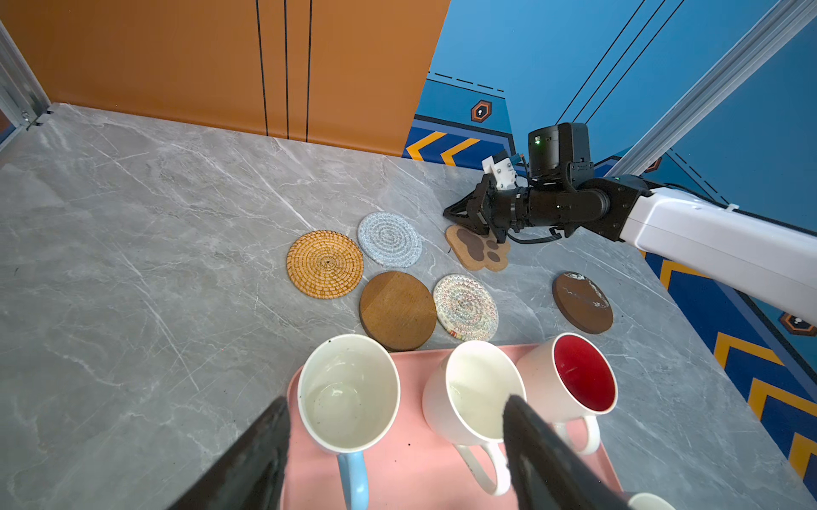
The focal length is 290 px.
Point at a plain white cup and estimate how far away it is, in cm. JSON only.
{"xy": [475, 379], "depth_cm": 31.9}
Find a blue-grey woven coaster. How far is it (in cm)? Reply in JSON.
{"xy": [389, 241], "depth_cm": 46.2}
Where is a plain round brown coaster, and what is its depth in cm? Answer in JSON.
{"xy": [398, 310], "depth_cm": 38.9}
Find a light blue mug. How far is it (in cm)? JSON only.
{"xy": [350, 379], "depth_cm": 30.7}
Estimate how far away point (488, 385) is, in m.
0.308
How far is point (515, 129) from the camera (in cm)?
63.1
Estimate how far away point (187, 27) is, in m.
0.415
